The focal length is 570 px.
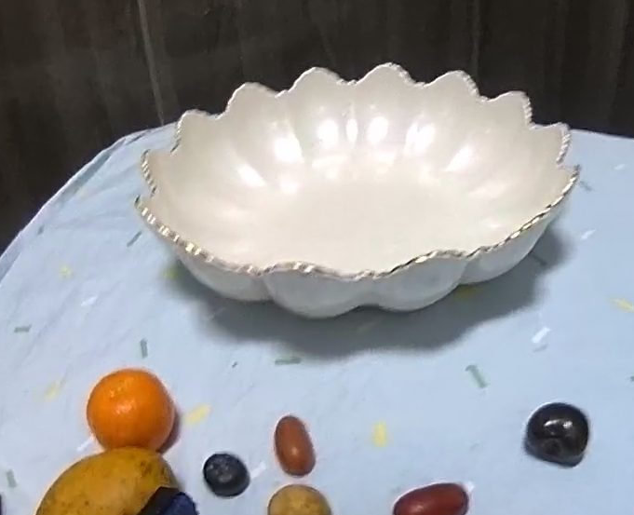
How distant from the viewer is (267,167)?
45.6 cm

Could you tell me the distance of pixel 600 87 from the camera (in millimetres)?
556

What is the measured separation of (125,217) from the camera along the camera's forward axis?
1.473 feet

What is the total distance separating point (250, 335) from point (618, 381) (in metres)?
0.205

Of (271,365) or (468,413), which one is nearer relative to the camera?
(468,413)

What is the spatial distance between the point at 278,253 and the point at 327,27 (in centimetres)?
41.3

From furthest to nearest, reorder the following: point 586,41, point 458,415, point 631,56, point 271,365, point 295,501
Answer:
1. point 586,41
2. point 631,56
3. point 271,365
4. point 458,415
5. point 295,501

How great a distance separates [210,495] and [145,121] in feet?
1.715

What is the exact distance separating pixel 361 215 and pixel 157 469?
9.45 inches

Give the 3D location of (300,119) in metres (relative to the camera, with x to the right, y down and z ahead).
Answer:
(-0.016, -0.115, 0.471)

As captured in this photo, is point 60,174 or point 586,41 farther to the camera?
point 60,174

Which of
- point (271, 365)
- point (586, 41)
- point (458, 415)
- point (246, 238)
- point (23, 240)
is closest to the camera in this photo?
point (458, 415)

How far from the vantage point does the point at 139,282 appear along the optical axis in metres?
0.380

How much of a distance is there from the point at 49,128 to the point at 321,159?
0.364 metres

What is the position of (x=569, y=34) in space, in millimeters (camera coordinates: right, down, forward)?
(274, -263, 577)

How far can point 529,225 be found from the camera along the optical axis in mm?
269

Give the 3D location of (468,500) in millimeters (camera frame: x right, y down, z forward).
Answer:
(61, 101, 218)

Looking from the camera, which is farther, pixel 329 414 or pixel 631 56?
pixel 631 56

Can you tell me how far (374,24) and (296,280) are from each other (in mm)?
535

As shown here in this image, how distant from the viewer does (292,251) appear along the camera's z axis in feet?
1.243

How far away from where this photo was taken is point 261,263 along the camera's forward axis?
0.370 metres

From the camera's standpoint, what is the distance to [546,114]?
65.7cm

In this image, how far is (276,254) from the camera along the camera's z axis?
0.377 m
